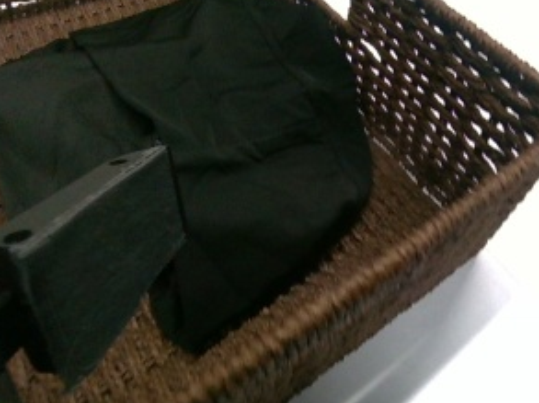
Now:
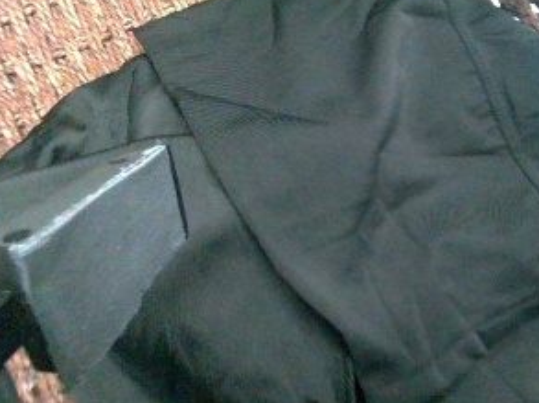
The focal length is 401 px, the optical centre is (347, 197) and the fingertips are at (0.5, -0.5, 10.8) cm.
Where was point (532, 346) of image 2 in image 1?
[296, 158]
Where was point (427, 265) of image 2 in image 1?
[218, 106]
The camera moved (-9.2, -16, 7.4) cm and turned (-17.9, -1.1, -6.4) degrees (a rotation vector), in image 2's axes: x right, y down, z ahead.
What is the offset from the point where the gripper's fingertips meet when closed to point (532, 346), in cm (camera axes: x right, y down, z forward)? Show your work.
Match in image 1: (296, 158)
Lens distortion: small
Without the rotation = (296, 158) rotated by (17.9, 1.1, 6.4) degrees = (312, 18)
Shift in y = 18 - 346 = -328 px
Pixels from centre = 18 - 197 = -179 px
Depth = (focal length × move down - pixels from centre × move ahead) / shift = (401 × (-16) - (-179) × 7.4) / (-328) = (-6416 - (-1324.6)) / (-328) = -5091.4 / (-328) = 15.5 cm
Right of the camera = (x - centre x) × depth / focal length = (532 - 347) × 15.5 / 401 = 7.2 cm
Down from the camera = (y - centre y) × depth / focal length = (346 - 197) × 15.5 / 401 = 5.8 cm
Offset = (right, down, depth) - fingertips = (7.2, 5.8, 15.5) - (0.5, -0.5, 10.8) = (6.7, 6.3, 4.7) cm
Between the fingers? no
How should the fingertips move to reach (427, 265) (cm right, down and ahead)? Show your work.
Match in image 1: (218, 106)
Lens distortion: small
Without the rotation = (218, 106) rotated by (17.9, 1.1, 6.4) degrees = (229, -56)
Shift in y = -56 - 265 = -321 px
Pixels from centre = -56 - 197 = -253 px
Depth = (focal length × move down - pixels from centre × move ahead) / shift = (401 × (-16) - (-253) × 7.4) / (-321) = (-6416 - (-1872.2)) / (-321) = -4543.8 / (-321) = 14.2 cm
Right of the camera = (x - centre x) × depth / focal length = (427 - 347) × 14.2 / 401 = 2.8 cm
Down from the camera = (y - centre y) × depth / focal length = (265 - 197) × 14.2 / 401 = 2.4 cm
Offset = (right, down, depth) - fingertips = (2.8, 2.4, 14.2) - (0.5, -0.5, 10.8) = (2.3, 2.9, 3.4) cm
Between the fingers? no
